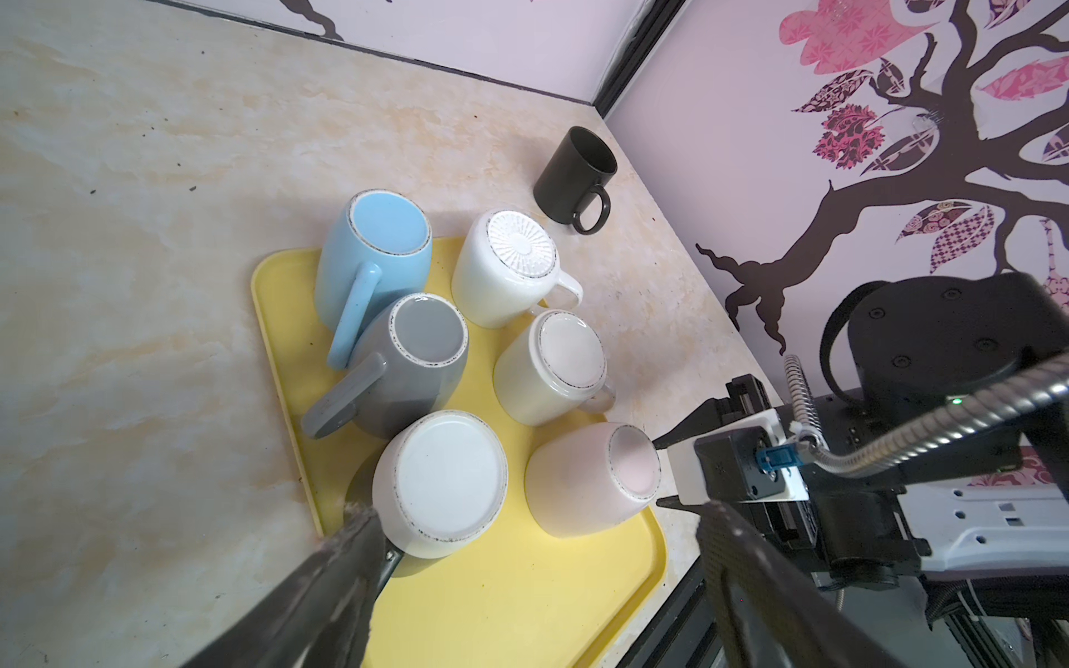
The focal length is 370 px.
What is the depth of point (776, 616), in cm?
6.6
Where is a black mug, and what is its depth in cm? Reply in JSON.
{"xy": [580, 168], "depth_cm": 48.1}
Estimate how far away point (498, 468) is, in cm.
22.7
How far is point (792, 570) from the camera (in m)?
0.067
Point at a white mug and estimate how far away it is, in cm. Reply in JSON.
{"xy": [551, 365], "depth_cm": 31.2}
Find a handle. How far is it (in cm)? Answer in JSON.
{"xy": [365, 281], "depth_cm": 25.2}
